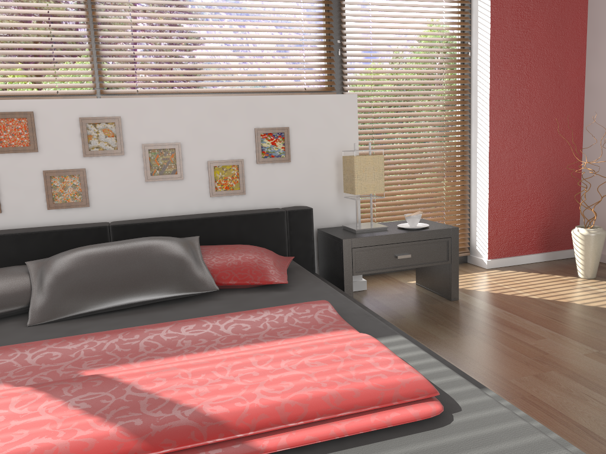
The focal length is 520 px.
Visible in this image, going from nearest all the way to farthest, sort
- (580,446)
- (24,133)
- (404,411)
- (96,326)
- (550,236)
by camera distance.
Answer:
(404,411) < (580,446) < (96,326) < (24,133) < (550,236)

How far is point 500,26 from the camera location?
3.46 metres

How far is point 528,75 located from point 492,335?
6.60 ft

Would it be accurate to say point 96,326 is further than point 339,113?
No

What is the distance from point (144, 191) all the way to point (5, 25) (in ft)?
3.69

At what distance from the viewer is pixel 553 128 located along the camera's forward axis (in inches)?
145

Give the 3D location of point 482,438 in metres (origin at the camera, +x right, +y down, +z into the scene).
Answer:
(0.37, 0.43, 1.08)

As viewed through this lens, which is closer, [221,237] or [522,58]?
[221,237]

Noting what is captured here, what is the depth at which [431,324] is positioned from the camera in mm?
2633

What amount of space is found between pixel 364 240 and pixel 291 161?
2.16 ft

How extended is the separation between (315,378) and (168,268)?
106cm

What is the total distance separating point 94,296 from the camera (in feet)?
6.57

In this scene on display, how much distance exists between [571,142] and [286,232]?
2.28 metres

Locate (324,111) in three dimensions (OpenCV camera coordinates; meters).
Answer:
(0.12, -0.68, 3.06)

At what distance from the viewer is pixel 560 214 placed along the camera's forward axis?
3.82 metres

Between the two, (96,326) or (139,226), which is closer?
(96,326)

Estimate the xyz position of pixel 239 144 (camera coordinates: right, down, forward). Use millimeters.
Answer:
(-356, -463, 2941)

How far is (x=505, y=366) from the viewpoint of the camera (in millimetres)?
2117

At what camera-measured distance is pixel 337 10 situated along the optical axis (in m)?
3.32

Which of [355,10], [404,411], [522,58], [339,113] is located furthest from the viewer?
[522,58]

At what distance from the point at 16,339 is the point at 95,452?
38.0 inches

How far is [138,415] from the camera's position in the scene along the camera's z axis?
1.13 meters

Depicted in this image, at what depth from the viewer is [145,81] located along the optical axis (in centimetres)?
306
